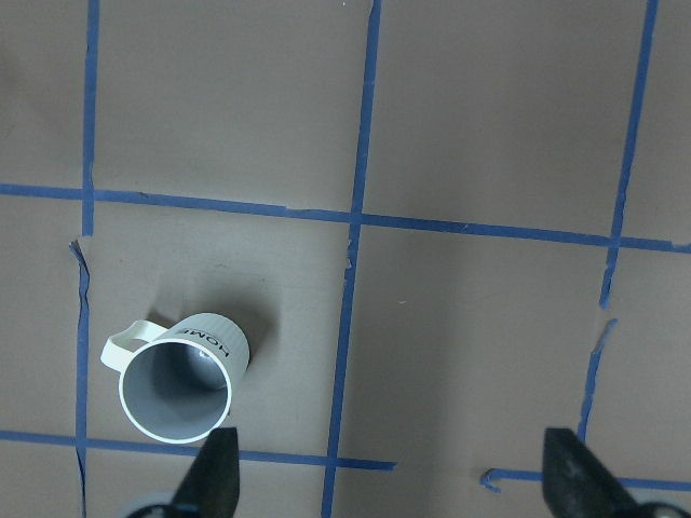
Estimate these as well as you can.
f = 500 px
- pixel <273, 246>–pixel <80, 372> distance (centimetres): 22.0
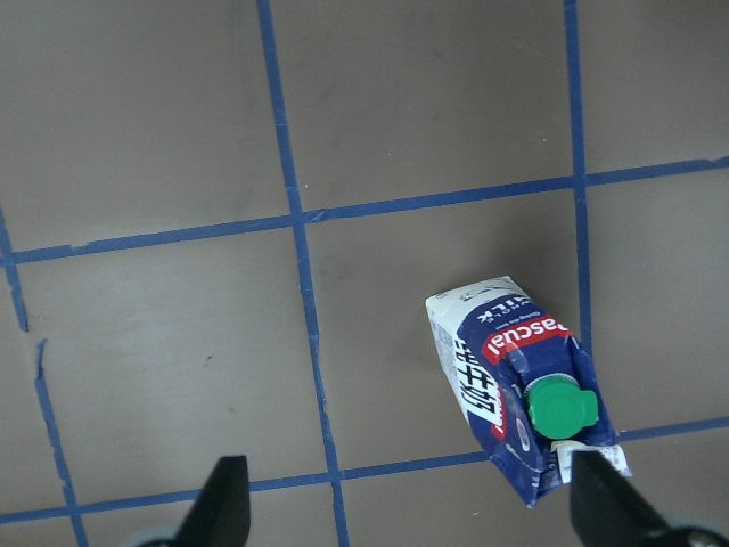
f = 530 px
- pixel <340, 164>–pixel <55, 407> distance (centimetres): 33.3
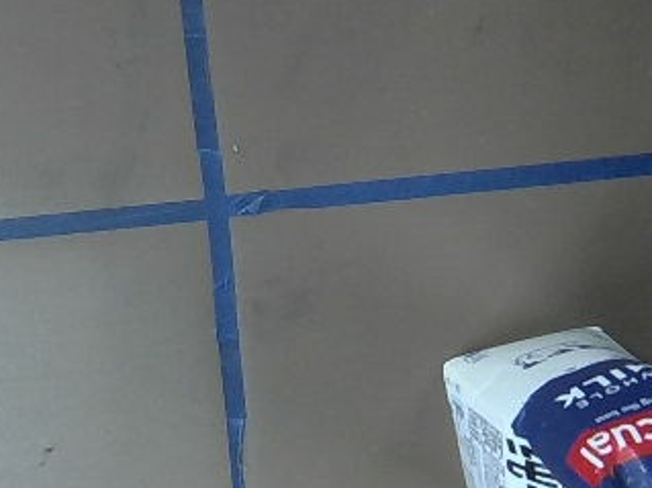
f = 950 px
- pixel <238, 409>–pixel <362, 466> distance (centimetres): 6.7
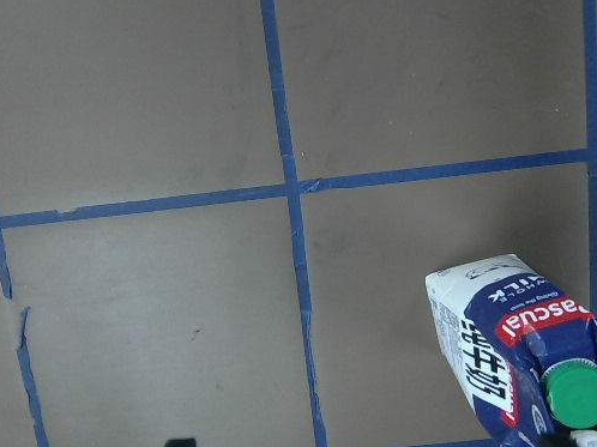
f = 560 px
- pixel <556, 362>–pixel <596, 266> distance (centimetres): 20.5
